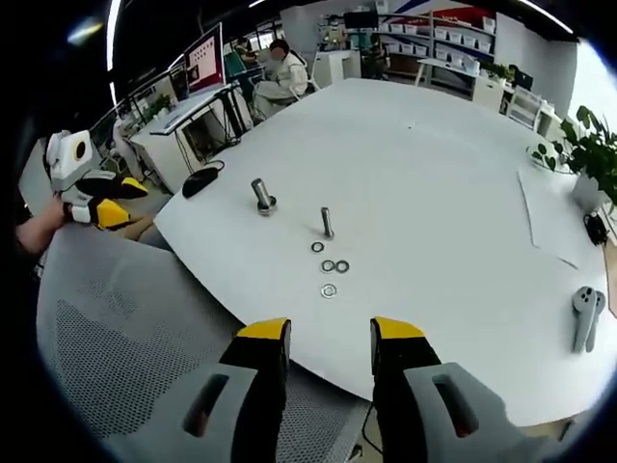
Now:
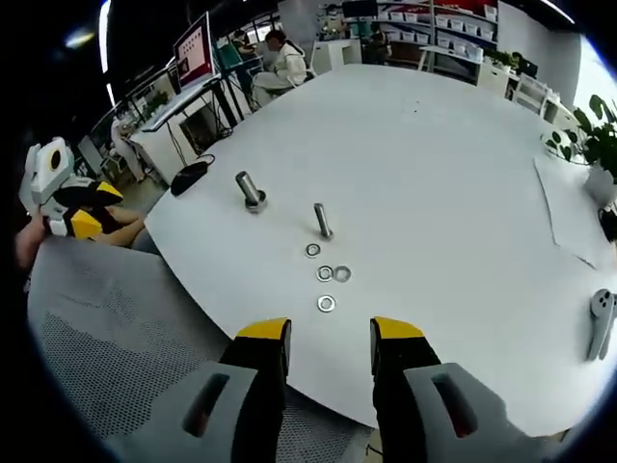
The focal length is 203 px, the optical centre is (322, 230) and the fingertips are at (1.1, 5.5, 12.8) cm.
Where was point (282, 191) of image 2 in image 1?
[292, 196]
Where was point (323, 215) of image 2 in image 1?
[328, 218]
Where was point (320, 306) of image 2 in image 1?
[323, 293]
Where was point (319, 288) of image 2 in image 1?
[322, 279]
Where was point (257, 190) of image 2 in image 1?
[269, 196]
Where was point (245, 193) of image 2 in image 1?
[258, 197]
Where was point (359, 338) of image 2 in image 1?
[358, 322]
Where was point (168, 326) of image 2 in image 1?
[178, 315]
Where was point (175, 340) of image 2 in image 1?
[185, 327]
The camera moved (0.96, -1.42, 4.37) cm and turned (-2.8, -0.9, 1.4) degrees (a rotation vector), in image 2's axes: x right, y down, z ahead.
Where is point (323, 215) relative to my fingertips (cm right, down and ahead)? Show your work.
Match in image 1: (328, 218)
Lens distortion: small
Corrected for the turn = (328, 218) rotated by (2.8, 0.9, -1.4) degrees = (331, 208)
Disparity in x = 331 - 323 = 8 px, too small to triangulate
Depth ≈ 22.2 cm
Right of the camera = (x - centre x) · depth / focal length = (323 - 322) · 22.2 / 203 = 0.1 cm
Down from the camera = (y - centre y) · depth / focal length = (215 - 230) · 22.2 / 203 = -1.6 cm
From the fingertips = (right, down, depth) - fingertips = (0.1, -1.6, 22.2) - (1.1, 5.5, 12.8) = (-1.0, -7.1, 9.4) cm
Between the fingers? no
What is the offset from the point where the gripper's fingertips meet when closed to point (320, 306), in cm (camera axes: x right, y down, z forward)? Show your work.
Match in image 1: (323, 293)
Lens distortion: small
Corrected for the turn = (323, 293) rotated by (2.8, 0.9, -1.4) degrees = (328, 282)
Disparity in y = 282 - 306 = -24 px
Pixels from centre = 282 - 230 = 52 px
Depth = (focal length · move down - pixels from centre · move ahead) / disparity = (203 · (-1.42) - 52 · 4.37) / (-24) = (-288.26 - 227.24) / (-24) = -515.5 / (-24) = 21.5 cm
Right of the camera ≈ -0.3 cm
Down from the camera ≈ 8.4 cm
From the fingertips = (right, down, depth) - fingertips = (-0.3, 8.4, 21.5) - (1.1, 5.5, 12.8) = (-1.4, 2.9, 8.7) cm
Between the fingers? no
